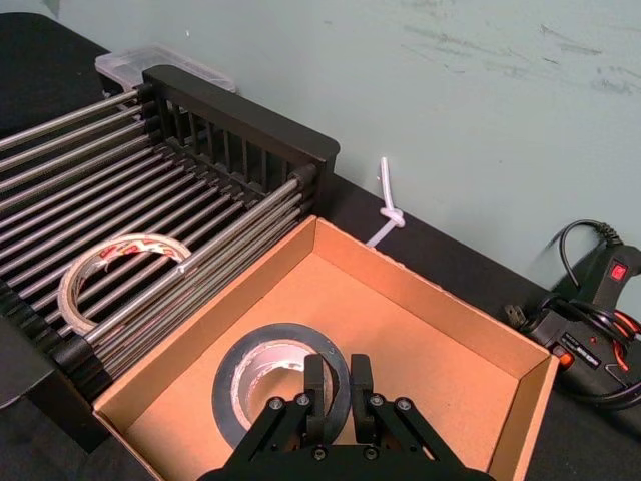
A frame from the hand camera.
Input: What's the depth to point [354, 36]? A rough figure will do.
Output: 13 in from the camera.
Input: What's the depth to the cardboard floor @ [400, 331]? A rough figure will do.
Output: 12 in from the camera.
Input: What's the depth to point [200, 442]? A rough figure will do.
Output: 9 in from the camera.
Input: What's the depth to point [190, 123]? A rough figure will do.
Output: 15 in from the camera.
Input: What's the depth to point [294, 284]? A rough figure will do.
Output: 13 in from the camera.
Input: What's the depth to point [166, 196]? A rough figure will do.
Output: 14 in from the camera.
